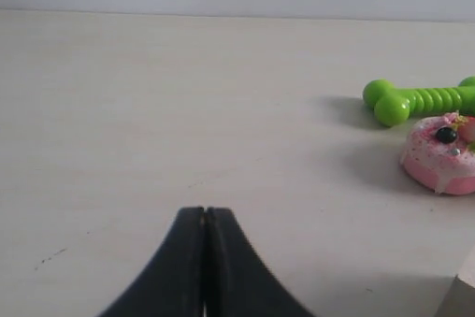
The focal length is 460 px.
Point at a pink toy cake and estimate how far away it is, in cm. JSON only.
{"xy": [451, 153], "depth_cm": 36.2}
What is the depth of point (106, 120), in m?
0.455
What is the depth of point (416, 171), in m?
0.382
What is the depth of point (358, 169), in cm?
40.2
